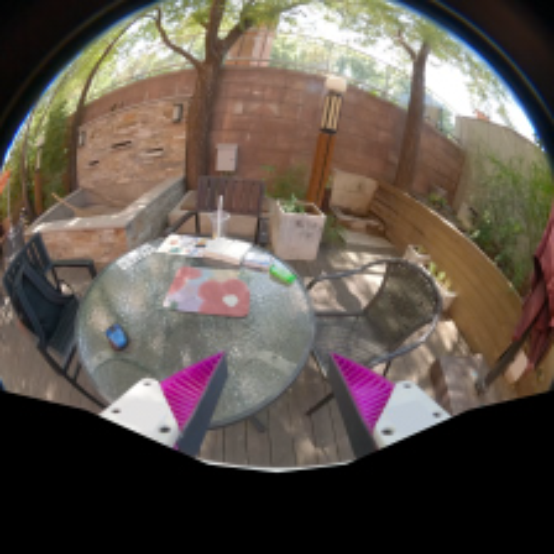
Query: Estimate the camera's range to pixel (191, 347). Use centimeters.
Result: Approx. 48 centimetres.
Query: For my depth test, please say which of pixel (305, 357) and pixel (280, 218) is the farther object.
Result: Pixel (280, 218).
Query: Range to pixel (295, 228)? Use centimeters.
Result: Approx. 202 centimetres.
